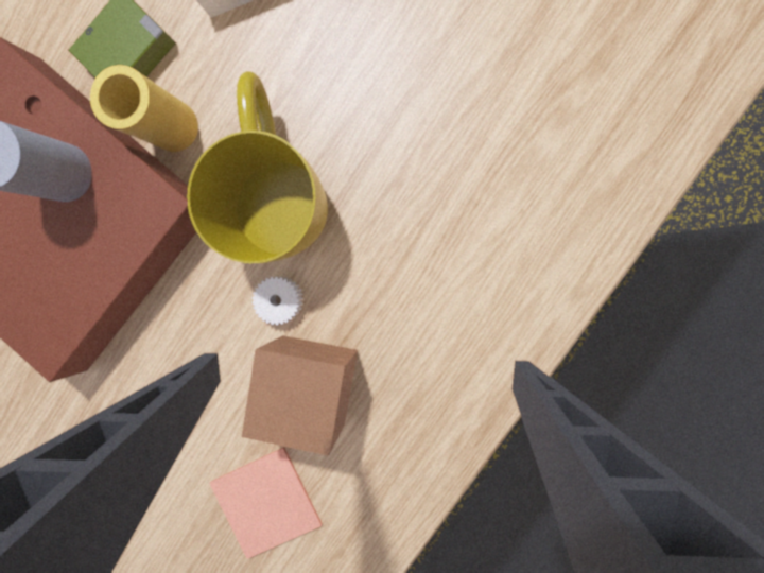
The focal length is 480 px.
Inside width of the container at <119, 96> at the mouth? 2.5cm
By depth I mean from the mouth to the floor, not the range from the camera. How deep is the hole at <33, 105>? 0.4cm
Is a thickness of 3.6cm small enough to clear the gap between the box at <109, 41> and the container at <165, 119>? no
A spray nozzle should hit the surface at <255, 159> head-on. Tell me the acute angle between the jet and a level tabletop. 8 deg
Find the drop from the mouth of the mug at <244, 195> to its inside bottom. 5.3cm
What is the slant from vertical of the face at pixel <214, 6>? 0 deg
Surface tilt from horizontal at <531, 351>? 0 deg
